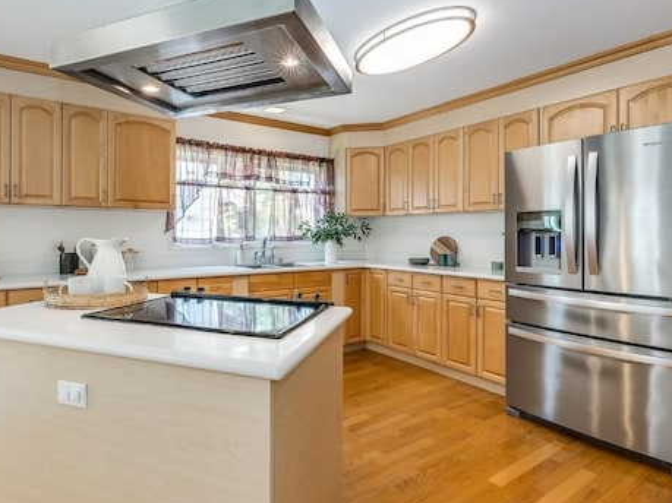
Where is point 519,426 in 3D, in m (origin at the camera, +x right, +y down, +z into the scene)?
(1.19, 1.16, 3.02)

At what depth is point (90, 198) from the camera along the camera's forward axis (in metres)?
3.05

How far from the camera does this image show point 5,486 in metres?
1.39

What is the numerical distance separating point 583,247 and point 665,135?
709 mm

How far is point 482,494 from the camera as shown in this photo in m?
2.21

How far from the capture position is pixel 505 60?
3137mm

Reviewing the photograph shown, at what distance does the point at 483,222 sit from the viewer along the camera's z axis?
4.18 metres

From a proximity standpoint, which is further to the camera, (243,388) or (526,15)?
(526,15)

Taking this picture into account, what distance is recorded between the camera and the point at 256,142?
4.46 m

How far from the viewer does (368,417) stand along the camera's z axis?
3.02 meters

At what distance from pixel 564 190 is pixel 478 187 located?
3.69ft

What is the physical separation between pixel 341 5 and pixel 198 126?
2.21 m

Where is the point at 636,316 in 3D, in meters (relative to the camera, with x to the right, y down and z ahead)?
(1.64, 0.35, 2.56)

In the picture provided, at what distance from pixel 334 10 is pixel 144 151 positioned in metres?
1.96

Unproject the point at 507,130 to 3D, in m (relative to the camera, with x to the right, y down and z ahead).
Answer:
(1.40, -1.01, 3.67)

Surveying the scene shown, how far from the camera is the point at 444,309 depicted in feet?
12.5

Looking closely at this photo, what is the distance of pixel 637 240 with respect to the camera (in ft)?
8.32

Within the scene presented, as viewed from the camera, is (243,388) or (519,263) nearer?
(243,388)

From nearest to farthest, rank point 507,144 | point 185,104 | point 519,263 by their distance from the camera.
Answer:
point 185,104, point 519,263, point 507,144

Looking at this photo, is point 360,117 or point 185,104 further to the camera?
point 360,117

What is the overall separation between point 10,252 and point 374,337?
3364mm

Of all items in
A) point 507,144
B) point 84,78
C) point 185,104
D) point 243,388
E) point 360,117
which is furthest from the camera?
point 360,117

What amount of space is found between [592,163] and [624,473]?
1.71 meters
